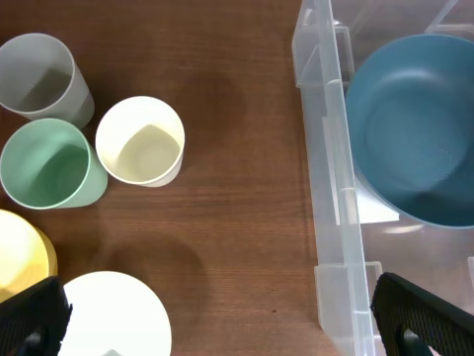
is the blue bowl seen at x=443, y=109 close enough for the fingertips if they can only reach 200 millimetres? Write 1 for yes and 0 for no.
0
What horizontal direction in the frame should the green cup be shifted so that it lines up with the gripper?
right
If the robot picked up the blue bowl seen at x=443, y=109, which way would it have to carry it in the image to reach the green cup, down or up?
down
